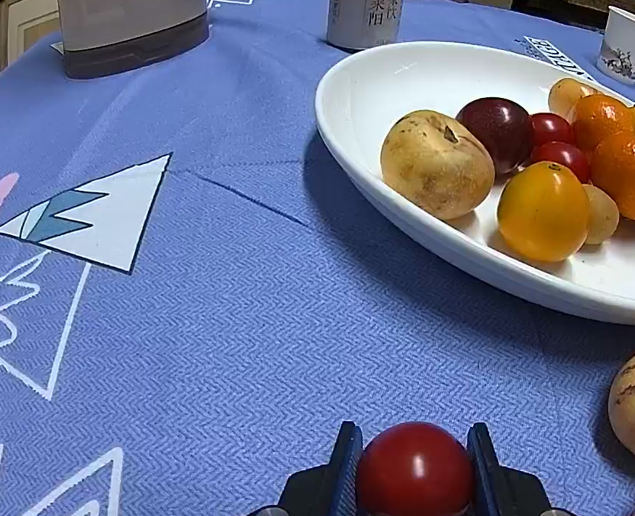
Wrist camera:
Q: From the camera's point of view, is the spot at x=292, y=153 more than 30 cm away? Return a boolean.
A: false
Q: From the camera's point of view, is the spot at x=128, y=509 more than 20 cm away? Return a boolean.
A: false
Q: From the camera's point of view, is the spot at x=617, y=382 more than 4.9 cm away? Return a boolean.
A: true
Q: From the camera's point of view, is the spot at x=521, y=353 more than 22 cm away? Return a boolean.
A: false
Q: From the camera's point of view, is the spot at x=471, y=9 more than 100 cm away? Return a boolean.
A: false
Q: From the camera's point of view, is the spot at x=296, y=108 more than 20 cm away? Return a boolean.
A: true
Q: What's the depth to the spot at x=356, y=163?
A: approximately 15.8 cm
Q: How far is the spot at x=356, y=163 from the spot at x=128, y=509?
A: approximately 13.6 cm
